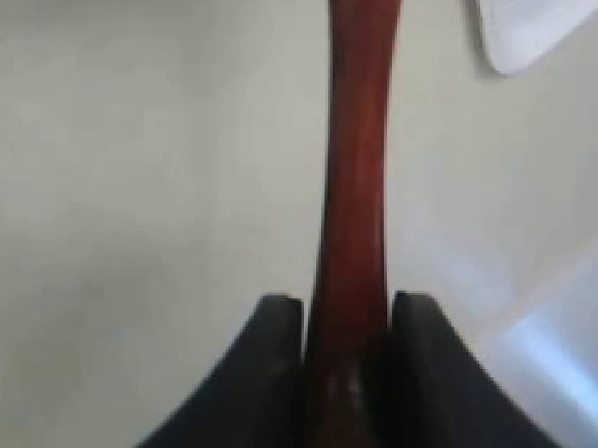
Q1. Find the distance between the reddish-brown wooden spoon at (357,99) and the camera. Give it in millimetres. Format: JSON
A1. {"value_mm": 99}

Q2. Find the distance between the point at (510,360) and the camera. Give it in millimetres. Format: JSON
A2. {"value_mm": 681}

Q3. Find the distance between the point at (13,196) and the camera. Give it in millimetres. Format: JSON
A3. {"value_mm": 244}

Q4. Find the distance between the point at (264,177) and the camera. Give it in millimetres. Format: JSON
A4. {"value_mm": 308}

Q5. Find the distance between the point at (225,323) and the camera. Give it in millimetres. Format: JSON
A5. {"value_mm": 364}

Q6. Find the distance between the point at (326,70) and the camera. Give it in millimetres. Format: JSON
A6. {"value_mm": 287}

